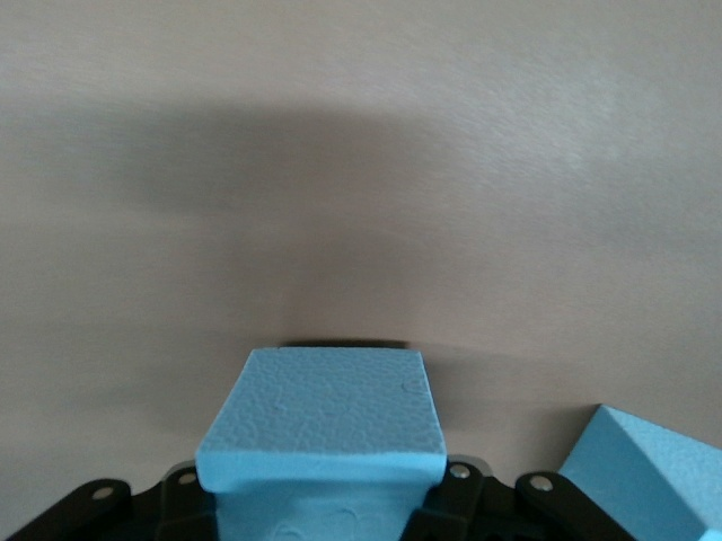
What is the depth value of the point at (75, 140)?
approximately 143 millimeters
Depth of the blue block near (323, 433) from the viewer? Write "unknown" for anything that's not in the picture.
approximately 101 millimeters
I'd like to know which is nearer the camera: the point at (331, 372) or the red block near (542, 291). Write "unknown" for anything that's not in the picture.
unknown
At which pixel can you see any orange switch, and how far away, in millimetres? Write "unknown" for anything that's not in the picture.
unknown
